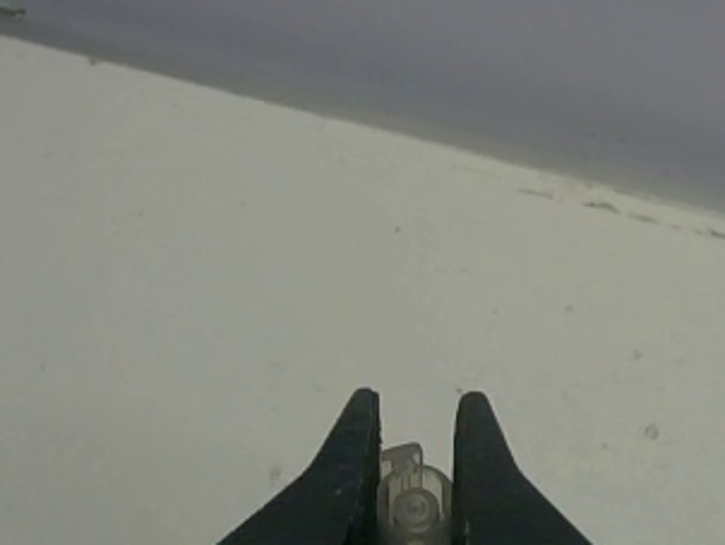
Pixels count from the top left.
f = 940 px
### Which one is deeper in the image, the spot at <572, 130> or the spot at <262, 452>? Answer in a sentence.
When the spot at <262, 452> and the spot at <572, 130> are compared by camera distance, the farther is the spot at <572, 130>.

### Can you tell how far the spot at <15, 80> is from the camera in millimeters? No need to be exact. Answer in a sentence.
Relative to the camera, the spot at <15, 80> sits at a depth of 601 mm.

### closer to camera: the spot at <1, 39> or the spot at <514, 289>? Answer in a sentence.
Looking at the spot at <1, 39> and the spot at <514, 289>, what sits nearer the lens is the spot at <514, 289>.

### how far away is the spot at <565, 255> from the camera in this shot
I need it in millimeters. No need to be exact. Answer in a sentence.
The camera sees the spot at <565, 255> at a depth of 522 mm.

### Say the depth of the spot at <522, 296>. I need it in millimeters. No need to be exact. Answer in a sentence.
In this image, the depth of the spot at <522, 296> is roughly 503 mm.

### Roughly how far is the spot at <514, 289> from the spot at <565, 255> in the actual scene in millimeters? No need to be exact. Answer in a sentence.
Measured in 3D, the distance from the spot at <514, 289> to the spot at <565, 255> is 39 mm.

